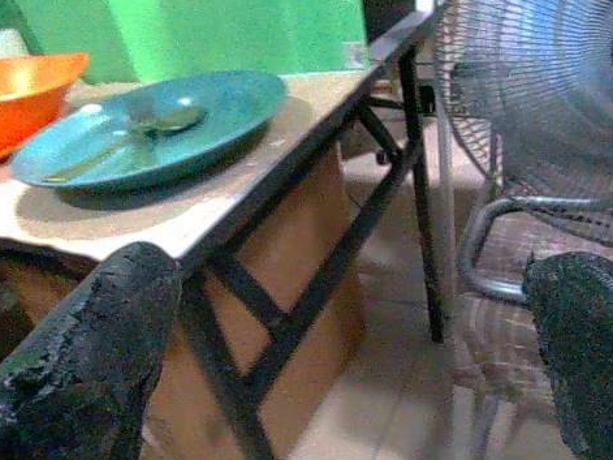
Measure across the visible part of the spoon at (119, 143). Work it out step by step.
Real span ≈ 14.3 cm
Edges: (43, 177), (202, 108)
Span in the image = √((202 − 43)² + (177 − 108)²) = 173 px
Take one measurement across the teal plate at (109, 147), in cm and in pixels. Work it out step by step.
Real span ≈ 21.4 cm
Edges: (13, 175), (284, 97)
Span in the image = √((284 − 13)² + (175 − 97)²) = 282 px
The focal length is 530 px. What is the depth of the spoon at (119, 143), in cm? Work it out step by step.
Distance = focal length × real span ÷ span in the image = 530 × 14.3 ÷ 173 = 43.8 cm
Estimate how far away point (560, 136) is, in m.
0.477
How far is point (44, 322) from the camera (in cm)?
7.0
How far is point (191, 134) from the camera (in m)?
0.441
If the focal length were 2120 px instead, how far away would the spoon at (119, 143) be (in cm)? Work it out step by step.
Distance = focal length × real span ÷ span in the image = 2120 × 14.3 ÷ 173 = 175.2 cm
